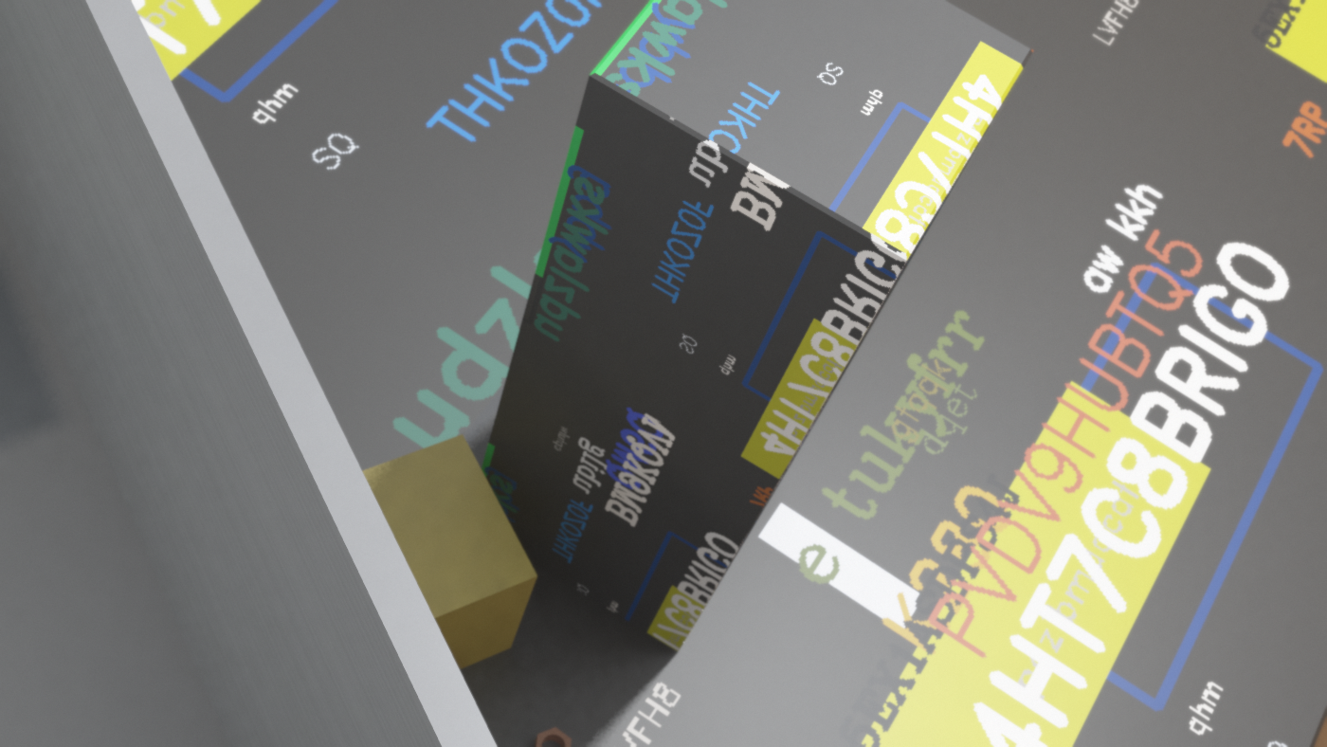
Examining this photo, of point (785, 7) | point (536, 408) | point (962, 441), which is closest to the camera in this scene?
point (785, 7)

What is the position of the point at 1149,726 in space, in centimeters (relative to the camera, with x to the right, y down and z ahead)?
(14.9, 10.8, 55.4)

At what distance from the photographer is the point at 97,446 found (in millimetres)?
524

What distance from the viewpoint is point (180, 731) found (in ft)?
1.599

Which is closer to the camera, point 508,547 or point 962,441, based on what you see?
point 508,547

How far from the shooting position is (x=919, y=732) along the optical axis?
53.7 centimetres

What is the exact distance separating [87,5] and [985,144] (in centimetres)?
39.7

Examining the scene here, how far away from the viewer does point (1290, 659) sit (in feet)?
1.893

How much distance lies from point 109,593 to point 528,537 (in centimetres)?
11.8

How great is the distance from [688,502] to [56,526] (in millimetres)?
183

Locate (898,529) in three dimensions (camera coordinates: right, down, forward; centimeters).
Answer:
(7.4, 4.9, 57.1)

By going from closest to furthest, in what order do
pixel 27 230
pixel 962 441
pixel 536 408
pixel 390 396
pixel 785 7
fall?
1. pixel 785 7
2. pixel 536 408
3. pixel 27 230
4. pixel 390 396
5. pixel 962 441

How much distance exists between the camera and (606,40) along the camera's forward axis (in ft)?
2.126

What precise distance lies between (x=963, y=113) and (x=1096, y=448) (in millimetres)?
250

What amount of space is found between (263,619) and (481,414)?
0.187 m

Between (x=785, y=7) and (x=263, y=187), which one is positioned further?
(x=263, y=187)

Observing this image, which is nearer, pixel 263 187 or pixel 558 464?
pixel 558 464

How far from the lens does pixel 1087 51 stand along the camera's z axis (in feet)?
2.286

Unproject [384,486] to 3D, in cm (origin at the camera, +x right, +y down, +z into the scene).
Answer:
(-7.5, 3.0, 48.4)

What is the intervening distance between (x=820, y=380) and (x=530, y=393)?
96 mm

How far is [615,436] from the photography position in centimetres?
46.1

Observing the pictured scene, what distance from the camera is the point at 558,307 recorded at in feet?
1.415

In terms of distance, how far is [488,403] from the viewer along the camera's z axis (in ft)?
1.845
